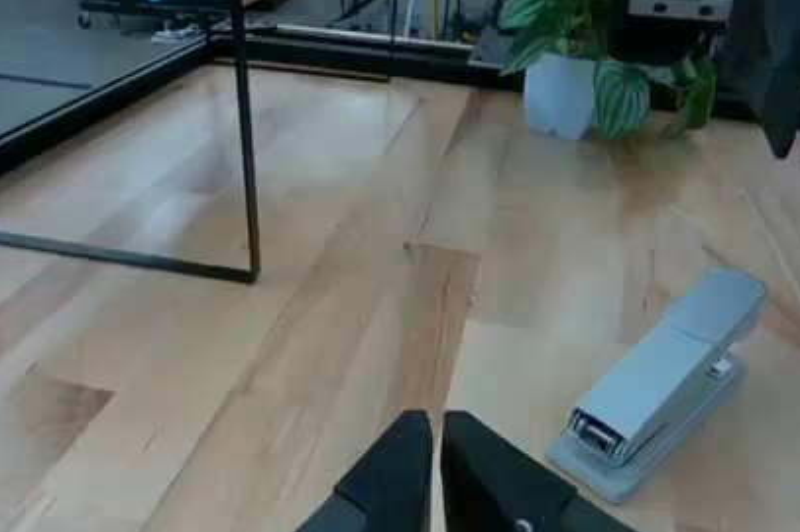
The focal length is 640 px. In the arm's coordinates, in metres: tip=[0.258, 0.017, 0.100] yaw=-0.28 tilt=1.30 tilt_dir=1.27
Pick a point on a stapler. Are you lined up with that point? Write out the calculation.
Stapler: at (663, 377)
Going straight down, the gripper lands: below the image
Offset right in the image ≈ 0.109 m
Offset up in the image ≈ 0.114 m
Image right, in the arm's axes = (cos(yaw), sin(yaw)) = (cos(-0.28), sin(-0.28)) = (0.961, -0.276)
Image up, in the arm's axes = (-sin(yaw), cos(yaw)) = (0.276, 0.961)
Move = offset right · image right + offset up · image up = 0.109 · (0.961, -0.276) + 0.114 · (0.276, 0.961) = (0.136, 0.079) m
Target = tip + move = (0.258, 0.017) + (0.136, 0.079) = (0.394, 0.096) m
Length of the move = √(0.136² + 0.079²) = 0.157 m
Lined up (within 0.02 m)? 0.157 ≥ 0.02, so no
